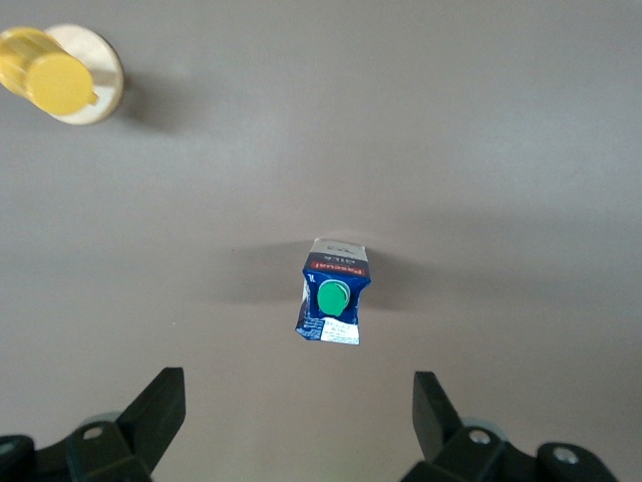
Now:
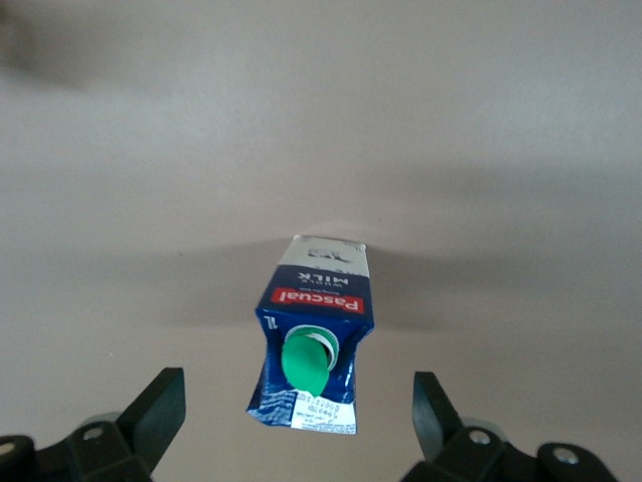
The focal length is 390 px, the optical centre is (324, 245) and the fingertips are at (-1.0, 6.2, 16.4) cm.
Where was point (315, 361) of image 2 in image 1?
[337, 297]
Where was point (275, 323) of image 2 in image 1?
[313, 279]
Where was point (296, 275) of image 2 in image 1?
[323, 257]
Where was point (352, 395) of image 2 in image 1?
[357, 320]
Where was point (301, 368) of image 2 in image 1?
[329, 301]
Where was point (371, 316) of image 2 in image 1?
[369, 278]
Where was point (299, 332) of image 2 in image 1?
[327, 283]
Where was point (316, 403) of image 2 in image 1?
[336, 325]
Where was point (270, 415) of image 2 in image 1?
[308, 333]
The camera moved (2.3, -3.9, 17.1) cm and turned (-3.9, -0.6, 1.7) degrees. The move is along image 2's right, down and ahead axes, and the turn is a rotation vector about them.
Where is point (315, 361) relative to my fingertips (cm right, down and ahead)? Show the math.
Match in image 1: (337, 297)
Lens distortion: small
Without the rotation = (337, 297) rotated by (3.9, 0.6, -1.7) degrees = (342, 270)
Shift in y = 270 − 361 = -91 px
Pixels from centre = 270 − 245 = 25 px
Depth = (focal length × move down − pixels from centre × move ahead) / shift = (390 × (-3.9) − 25 × 17.1) / (-91) = (-1521 − 427.5) / (-91) = -1948.5 / (-91) = 21.4 cm
Right of the camera = (x − centre x) × depth / focal length = (315 − 324) × 21.4 / 390 = -0.5 cm
Down from the camera = (y − centre y) × depth / focal length = (361 − 245) × 21.4 / 390 = 6.4 cm
Offset = (right, down, depth) − fingertips = (-0.5, 6.4, 21.4) − (-1.0, 6.2, 16.4) = (0.5, 0.2, 5.0) cm
Would closing now pinch that exact spot? no
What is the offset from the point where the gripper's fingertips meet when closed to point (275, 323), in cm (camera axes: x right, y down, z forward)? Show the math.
Match in image 1: (313, 279)
Lens distortion: small
Without the rotation = (313, 279) rotated by (3.9, 0.6, -1.7) degrees = (318, 253)
Shift in y = 253 − 323 = -70 px
Pixels from centre = 253 − 245 = 8 px
Depth = (focal length × move down − pixels from centre × move ahead) / shift = (390 × (-3.9) − 8 × 17.1) / (-70) = (-1521 − 136.8) / (-70) = -1657.8 / (-70) = 23.7 cm
Right of the camera = (x − centre x) × depth / focal length = (275 − 324) × 23.7 / 390 = -3.0 cm
Down from the camera = (y − centre y) × depth / focal length = (323 − 245) × 23.7 / 390 = 4.7 cm
Offset = (right, down, depth) − fingertips = (-3.0, 4.7, 23.7) − (-1.0, 6.2, 16.4) = (-2.0, -1.5, 7.3) cm
Would closing now pinch that exact spot? no
